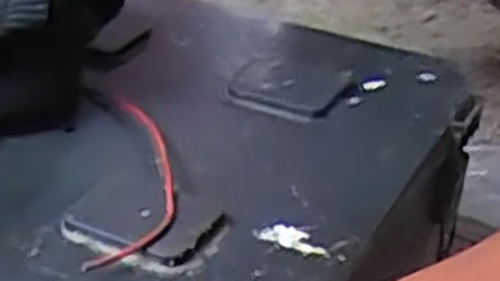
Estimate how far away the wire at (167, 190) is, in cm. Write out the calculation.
Endpoints: (122, 97), (92, 270)
Real size ≈ 9.6 cm
Apparent size = √((122 − 92)² + (270 − 97)²) = 176 px
Focal length ≈ 930 px
Depth = focal length × real size ÷ apparent size = 930 × 9.6 ÷ 176 = 50.7 cm
